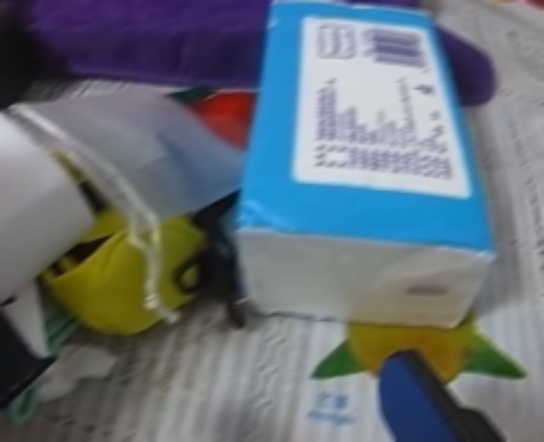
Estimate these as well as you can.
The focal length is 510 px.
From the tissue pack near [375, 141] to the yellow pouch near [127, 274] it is 10.1 cm.
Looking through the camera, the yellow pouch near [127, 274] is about 17.1 cm away.
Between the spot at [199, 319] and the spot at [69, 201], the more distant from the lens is the spot at [199, 319].
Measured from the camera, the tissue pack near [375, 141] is 18.4 cm away.
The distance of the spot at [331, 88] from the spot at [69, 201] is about 11.4 cm.
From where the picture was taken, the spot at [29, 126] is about 17.6 cm away.
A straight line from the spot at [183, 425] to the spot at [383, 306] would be 8.5 cm long.
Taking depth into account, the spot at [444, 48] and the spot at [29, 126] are 23.5 cm apart.
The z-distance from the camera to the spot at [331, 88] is 20.4 cm.
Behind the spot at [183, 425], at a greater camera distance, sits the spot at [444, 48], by 11.2 cm.
